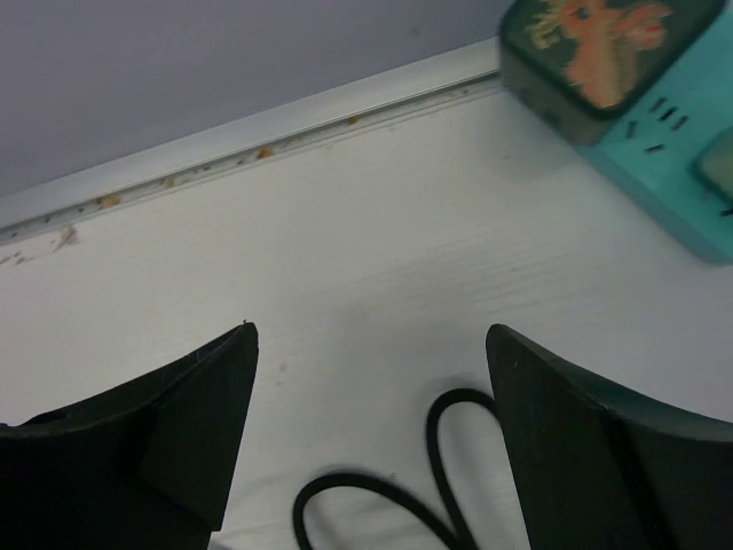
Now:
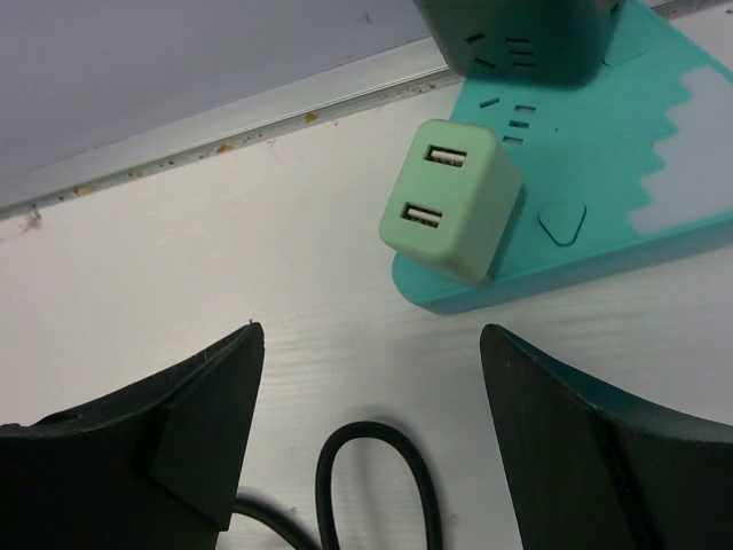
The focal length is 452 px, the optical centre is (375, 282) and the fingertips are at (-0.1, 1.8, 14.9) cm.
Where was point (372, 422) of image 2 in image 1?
[465, 388]
